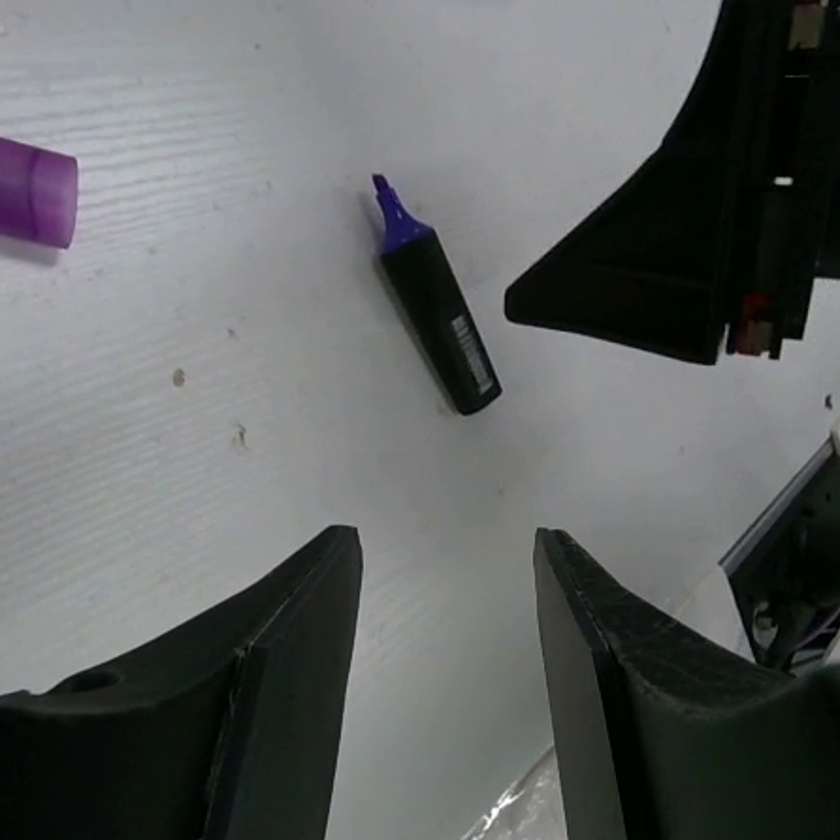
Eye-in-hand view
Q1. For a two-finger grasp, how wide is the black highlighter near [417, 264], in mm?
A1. Roughly 24 mm.

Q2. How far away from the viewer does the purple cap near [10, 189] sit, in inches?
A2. Roughly 7.6 in.

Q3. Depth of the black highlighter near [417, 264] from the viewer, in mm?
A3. Roughly 284 mm.

